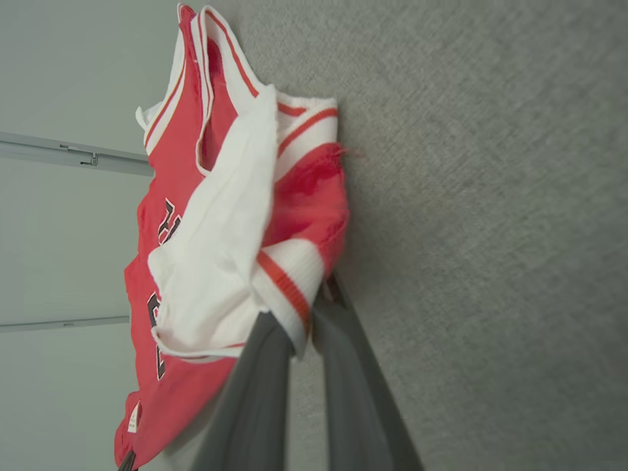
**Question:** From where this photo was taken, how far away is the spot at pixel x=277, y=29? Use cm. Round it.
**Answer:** The spot at pixel x=277, y=29 appears at a camera distance of 15 cm.

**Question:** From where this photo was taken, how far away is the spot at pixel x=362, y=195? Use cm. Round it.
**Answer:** The spot at pixel x=362, y=195 appears at a camera distance of 11 cm.

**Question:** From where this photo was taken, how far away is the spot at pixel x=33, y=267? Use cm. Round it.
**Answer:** The spot at pixel x=33, y=267 appears at a camera distance of 92 cm.

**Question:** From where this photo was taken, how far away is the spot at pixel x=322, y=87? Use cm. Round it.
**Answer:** The spot at pixel x=322, y=87 appears at a camera distance of 13 cm.

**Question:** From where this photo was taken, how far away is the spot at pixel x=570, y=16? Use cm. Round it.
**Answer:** The spot at pixel x=570, y=16 appears at a camera distance of 7 cm.

